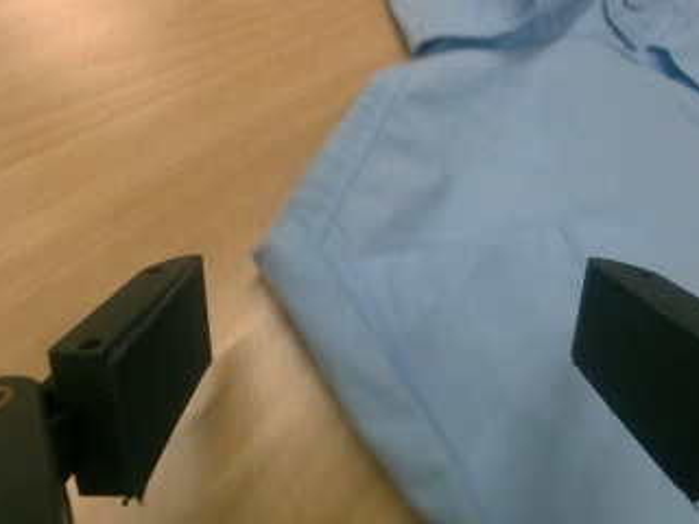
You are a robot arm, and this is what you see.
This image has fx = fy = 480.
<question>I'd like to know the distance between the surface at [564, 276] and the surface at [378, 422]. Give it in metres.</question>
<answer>0.069 metres.</answer>
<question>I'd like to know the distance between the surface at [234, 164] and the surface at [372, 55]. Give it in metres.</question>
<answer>0.068 metres.</answer>
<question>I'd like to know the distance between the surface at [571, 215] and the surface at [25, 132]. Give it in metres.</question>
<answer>0.173 metres.</answer>
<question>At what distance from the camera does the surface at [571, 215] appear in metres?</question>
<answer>0.147 metres.</answer>
